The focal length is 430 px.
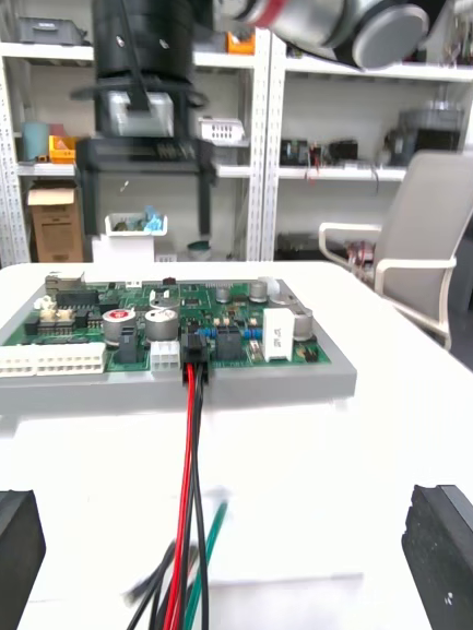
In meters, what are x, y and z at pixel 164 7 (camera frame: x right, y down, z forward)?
(-0.056, -0.240, 0.326)

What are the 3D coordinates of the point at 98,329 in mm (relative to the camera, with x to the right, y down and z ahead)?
(-85, 9, 263)

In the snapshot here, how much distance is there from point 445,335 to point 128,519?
1.135 metres

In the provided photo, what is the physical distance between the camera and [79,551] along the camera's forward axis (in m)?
0.285

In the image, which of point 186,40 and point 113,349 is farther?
point 186,40

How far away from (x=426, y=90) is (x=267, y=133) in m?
1.185

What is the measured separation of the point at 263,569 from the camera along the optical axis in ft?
0.916

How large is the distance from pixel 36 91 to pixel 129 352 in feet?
9.075

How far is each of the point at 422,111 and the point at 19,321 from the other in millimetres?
2691

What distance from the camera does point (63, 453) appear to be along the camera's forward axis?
0.724 feet

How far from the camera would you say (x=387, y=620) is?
0.830ft

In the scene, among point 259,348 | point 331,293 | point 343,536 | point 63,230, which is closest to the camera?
point 259,348

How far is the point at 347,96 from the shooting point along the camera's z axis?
103.37 inches

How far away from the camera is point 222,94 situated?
242.8cm

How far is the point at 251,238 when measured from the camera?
2.468 metres

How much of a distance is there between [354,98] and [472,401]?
2647 millimetres

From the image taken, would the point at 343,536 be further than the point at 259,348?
Yes

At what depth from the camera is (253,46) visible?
7.026 ft

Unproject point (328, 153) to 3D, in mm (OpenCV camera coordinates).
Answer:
(567, -1000, 2628)

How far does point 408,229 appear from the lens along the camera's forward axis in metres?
1.409

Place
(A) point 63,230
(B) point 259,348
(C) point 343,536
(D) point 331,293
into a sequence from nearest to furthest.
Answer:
1. (B) point 259,348
2. (C) point 343,536
3. (D) point 331,293
4. (A) point 63,230

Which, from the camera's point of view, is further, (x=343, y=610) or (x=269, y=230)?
(x=269, y=230)

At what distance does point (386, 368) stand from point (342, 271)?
43.0cm
